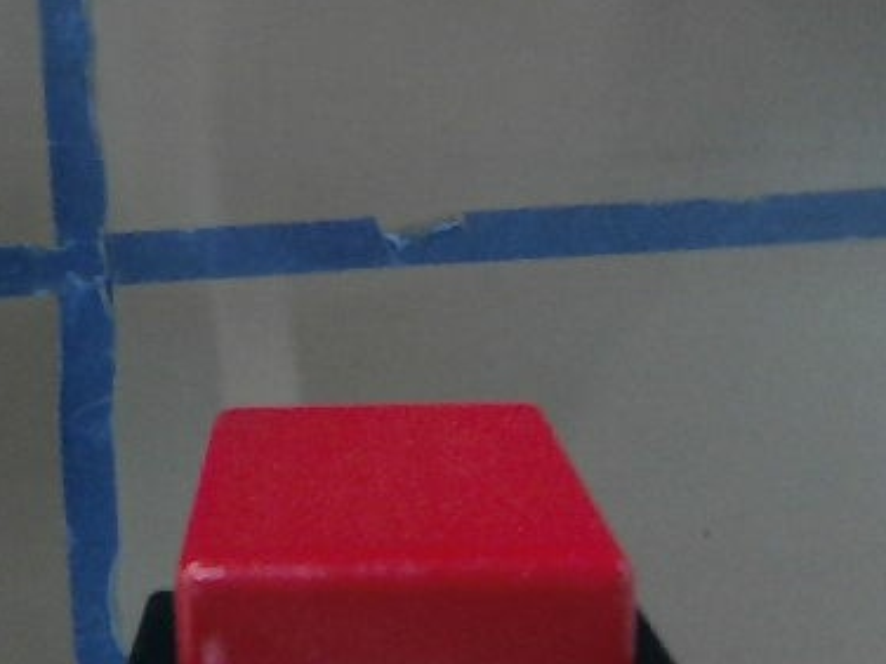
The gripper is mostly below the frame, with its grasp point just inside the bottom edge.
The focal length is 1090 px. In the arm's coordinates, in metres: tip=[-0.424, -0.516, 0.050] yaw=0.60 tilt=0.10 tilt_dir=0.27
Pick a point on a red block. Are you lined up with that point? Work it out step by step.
Red block: at (404, 587)
Going straight down, the gripper lands at: (383, 647)
Gap right in the image ≈ -0.002 m
Gap up in the image ≈ 0.023 m
Image right, in the arm's axes = (cos(yaw), sin(yaw)) = (cos(0.60), sin(0.60)) = (0.825, 0.565)
Image up, in the arm's axes = (-sin(yaw), cos(yaw)) = (-0.565, 0.825)
Move = gap right * image right + gap up * image up = -0.002 * (0.825, 0.565) + 0.023 * (-0.565, 0.825) = (-0.015, 0.018) m
Goal = tip + move = (-0.424, -0.516) + (-0.015, 0.018) = (-0.439, -0.498) m
Length of the move = sqrt((-0.015)^2 + 0.018^2) = 0.023 m
Lined up (within 0.02 m)? 0.023 >= 0.02, so no
